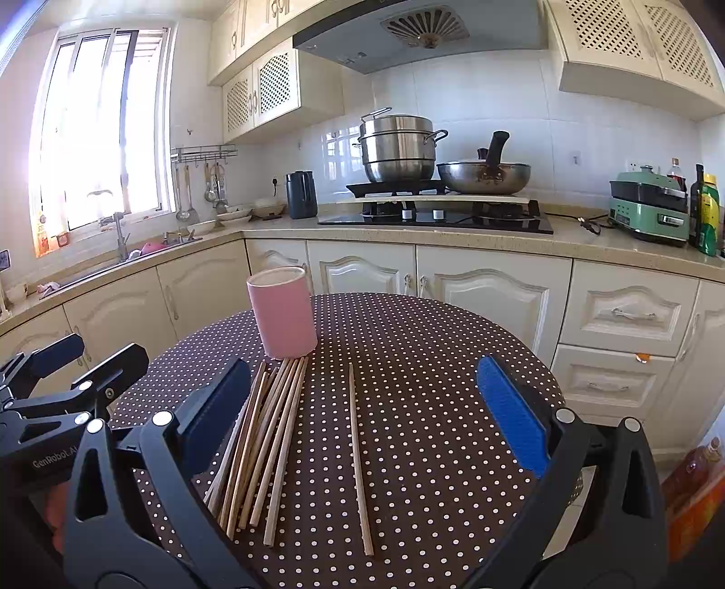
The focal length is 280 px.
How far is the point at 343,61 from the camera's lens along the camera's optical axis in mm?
1001

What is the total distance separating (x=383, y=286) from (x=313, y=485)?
67.3cm

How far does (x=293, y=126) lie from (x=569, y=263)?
152.9 cm

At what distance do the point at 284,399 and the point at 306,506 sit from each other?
137mm

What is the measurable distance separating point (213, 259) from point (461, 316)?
3.325ft

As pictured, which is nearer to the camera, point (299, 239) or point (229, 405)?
point (229, 405)

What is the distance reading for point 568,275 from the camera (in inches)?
20.30

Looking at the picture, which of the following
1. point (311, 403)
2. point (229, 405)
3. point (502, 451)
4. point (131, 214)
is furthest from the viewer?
point (131, 214)

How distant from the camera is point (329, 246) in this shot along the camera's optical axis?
0.899 meters

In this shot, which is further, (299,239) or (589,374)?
(299,239)

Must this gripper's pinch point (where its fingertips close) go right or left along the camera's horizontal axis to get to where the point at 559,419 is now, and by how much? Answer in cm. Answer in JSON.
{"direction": "right", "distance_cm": 5.8}

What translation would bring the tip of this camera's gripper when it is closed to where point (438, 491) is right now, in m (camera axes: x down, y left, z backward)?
(0.128, -0.056, -0.035)

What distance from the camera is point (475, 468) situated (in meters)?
0.178

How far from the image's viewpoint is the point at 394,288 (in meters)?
0.810

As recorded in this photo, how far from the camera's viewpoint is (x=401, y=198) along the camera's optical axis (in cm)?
84.6

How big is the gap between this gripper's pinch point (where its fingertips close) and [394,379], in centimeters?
20.1

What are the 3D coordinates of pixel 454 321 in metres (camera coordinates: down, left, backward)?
(0.067, -0.142, -0.424)

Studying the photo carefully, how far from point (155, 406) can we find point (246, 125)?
156.5 centimetres

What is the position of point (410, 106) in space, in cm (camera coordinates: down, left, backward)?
(-81.3, -21.7, -112.8)

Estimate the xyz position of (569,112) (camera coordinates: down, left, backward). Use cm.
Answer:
(-67.0, -82.4, -74.2)

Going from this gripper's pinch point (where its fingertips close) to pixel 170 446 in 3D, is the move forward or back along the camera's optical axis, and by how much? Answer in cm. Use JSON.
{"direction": "back", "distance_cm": 7.5}

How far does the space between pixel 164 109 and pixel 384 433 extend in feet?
6.349

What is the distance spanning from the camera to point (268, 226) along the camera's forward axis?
118.3 centimetres

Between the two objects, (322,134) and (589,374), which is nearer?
(589,374)

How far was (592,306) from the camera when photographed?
496 mm

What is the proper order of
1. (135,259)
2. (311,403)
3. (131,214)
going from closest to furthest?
(311,403) → (135,259) → (131,214)

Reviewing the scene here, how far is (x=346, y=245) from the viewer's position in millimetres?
857
